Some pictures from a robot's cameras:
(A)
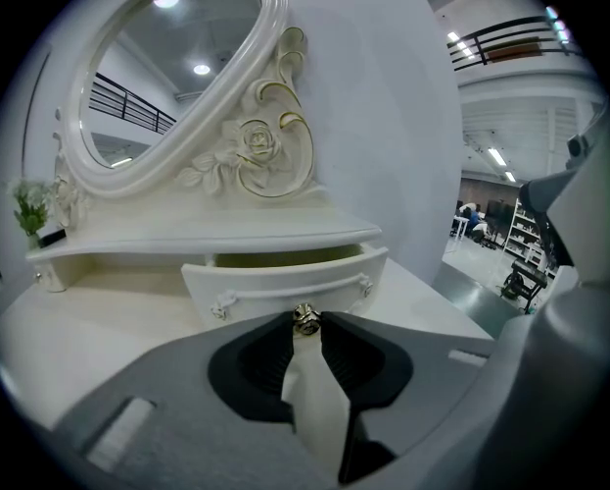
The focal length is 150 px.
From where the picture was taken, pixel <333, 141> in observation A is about 0.247 metres away.
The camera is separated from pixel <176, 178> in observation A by 0.177 metres.
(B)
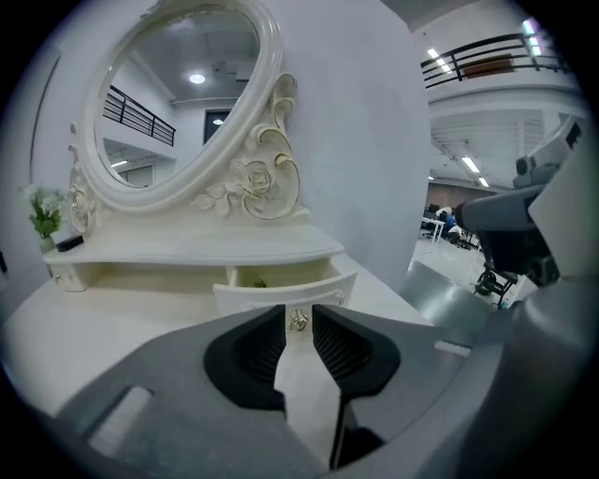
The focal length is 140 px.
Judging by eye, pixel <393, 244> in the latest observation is 0.503 metres from the camera.
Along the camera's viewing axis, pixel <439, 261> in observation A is 0.490 metres out.
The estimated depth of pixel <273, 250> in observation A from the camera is 0.111 metres.
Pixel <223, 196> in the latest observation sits 0.256 metres from the camera.
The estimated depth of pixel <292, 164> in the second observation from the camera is 0.268 metres.
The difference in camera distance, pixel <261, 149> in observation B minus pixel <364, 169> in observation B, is -0.123 metres.
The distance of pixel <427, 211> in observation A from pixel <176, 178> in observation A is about 0.610 metres.
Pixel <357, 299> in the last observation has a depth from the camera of 0.237 metres.
